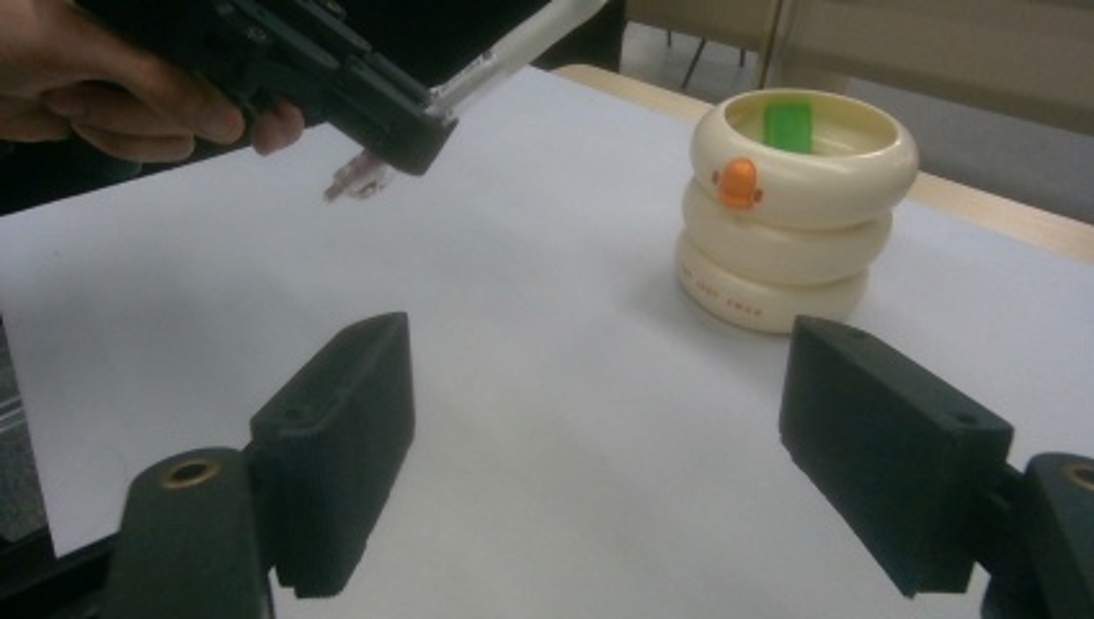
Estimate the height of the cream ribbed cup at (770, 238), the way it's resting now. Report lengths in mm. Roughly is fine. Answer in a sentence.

In this pose, the height of the cream ribbed cup at (770, 238) is 99 mm.

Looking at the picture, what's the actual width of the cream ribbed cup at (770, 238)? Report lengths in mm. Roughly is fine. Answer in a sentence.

Side to side, the width of the cream ribbed cup at (770, 238) is about 97 mm.

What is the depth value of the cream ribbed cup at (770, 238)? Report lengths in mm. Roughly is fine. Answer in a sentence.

The camera depth at the cream ribbed cup at (770, 238) is 257 mm.

